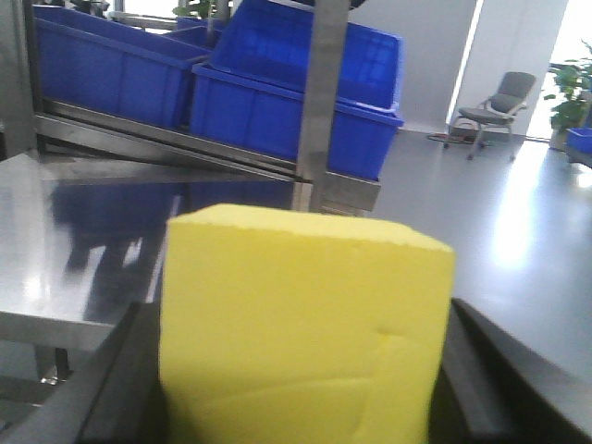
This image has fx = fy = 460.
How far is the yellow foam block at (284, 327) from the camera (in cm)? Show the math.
True size ≈ 5.2 cm
Edge pixels: (160, 322), (445, 334)
Apparent size = sqrt((445 - 160)^2 + (334 - 322)^2) = 285 px
Distance = focal length * true size / apparent size = 460 * 5.2 / 285 = 8.4 cm
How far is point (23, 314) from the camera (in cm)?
45.5
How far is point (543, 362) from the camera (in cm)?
8.3
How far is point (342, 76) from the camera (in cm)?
126.1
